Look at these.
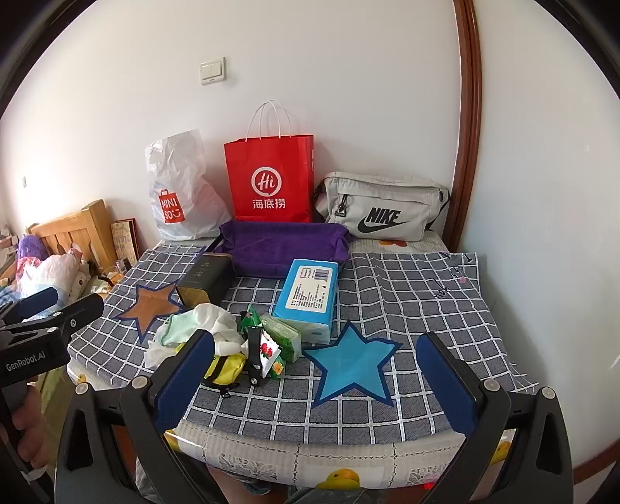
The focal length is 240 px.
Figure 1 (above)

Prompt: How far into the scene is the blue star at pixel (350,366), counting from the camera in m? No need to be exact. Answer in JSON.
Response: {"result_m": 0.34}

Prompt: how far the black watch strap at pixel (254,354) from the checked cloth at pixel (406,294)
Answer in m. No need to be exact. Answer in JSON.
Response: {"result_m": 0.32}

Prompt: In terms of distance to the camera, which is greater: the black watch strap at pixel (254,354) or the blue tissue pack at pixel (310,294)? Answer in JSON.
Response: {"result": "blue tissue pack"}

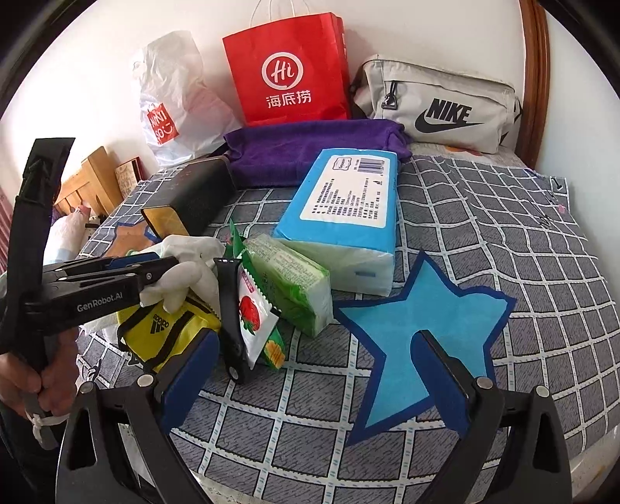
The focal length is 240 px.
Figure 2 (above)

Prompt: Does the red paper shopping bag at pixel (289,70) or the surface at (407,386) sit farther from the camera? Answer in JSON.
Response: {"result": "red paper shopping bag at pixel (289,70)"}

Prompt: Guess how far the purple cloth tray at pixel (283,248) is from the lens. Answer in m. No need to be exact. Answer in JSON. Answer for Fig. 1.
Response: {"result_m": 0.61}

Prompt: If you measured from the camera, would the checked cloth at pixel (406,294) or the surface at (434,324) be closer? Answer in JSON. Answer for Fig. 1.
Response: {"result": "surface at (434,324)"}

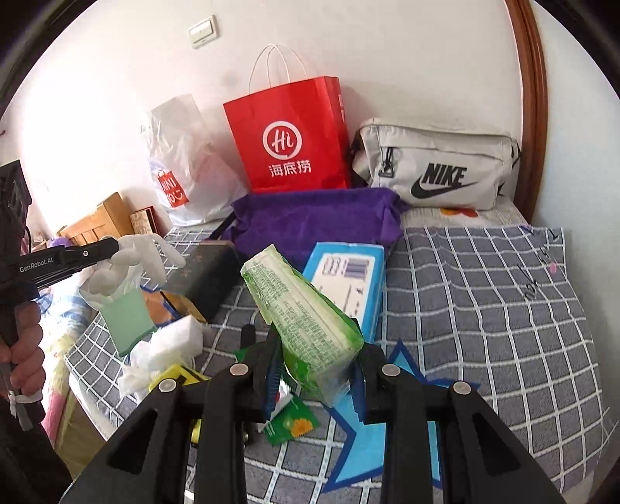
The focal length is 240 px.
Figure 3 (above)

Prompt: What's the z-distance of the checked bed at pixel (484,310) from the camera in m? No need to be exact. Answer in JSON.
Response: {"result_m": 0.24}

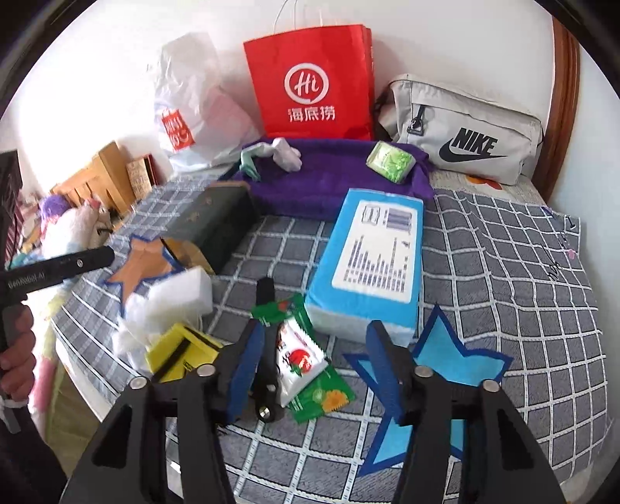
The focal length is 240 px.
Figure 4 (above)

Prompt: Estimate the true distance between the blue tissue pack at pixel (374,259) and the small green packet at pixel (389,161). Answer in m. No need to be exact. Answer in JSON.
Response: {"result_m": 0.23}

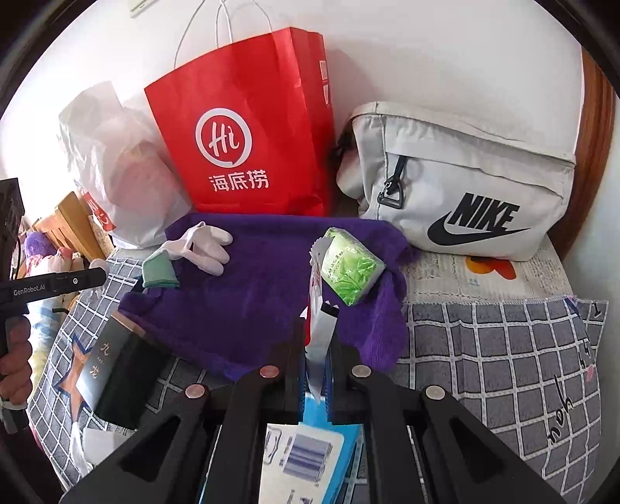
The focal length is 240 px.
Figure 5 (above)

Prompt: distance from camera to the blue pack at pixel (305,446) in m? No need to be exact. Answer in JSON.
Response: {"result_m": 0.12}

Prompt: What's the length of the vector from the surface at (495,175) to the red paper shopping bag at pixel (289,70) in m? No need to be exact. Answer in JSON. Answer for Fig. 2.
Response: {"result_m": 0.42}

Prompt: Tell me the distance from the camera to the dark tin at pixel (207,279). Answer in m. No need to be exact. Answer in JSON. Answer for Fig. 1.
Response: {"result_m": 0.42}

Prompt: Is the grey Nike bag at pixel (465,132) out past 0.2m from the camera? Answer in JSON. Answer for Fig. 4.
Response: {"result": true}

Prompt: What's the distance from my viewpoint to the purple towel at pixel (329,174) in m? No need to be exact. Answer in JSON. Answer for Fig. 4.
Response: {"result_m": 0.39}

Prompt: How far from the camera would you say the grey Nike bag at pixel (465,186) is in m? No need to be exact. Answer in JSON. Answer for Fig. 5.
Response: {"result_m": 0.21}

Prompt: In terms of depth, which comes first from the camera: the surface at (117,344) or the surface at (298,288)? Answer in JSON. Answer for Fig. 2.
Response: {"result": "surface at (298,288)"}

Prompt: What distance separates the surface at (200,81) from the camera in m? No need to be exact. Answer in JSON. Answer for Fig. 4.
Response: {"result_m": 0.31}

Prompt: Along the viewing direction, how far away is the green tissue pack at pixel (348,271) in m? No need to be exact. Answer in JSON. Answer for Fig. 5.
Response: {"result_m": 0.23}

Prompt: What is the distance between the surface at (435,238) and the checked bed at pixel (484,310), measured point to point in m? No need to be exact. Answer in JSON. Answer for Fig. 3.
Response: {"result_m": 0.16}

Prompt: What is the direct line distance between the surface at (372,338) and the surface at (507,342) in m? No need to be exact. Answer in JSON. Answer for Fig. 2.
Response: {"result_m": 0.11}

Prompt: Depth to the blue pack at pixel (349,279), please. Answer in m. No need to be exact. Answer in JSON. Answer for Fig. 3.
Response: {"result_m": 0.25}

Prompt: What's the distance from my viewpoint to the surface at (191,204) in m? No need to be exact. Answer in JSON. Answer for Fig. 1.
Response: {"result_m": 0.57}

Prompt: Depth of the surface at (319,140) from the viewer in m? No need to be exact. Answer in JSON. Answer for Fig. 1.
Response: {"result_m": 0.65}

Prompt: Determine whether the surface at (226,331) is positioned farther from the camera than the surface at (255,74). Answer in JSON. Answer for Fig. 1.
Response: {"result": false}

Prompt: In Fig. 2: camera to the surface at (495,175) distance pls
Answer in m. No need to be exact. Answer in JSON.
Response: {"result_m": 0.30}

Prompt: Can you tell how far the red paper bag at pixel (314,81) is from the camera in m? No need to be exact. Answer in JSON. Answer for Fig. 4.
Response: {"result_m": 0.34}

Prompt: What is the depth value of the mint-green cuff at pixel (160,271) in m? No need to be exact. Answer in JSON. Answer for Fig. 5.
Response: {"result_m": 0.25}

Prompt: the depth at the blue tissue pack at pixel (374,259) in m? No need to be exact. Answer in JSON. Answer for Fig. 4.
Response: {"result_m": 0.20}

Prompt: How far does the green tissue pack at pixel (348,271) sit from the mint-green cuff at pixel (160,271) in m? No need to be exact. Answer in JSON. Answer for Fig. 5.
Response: {"result_m": 0.23}

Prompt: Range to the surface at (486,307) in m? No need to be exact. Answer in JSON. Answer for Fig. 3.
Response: {"result_m": 0.24}

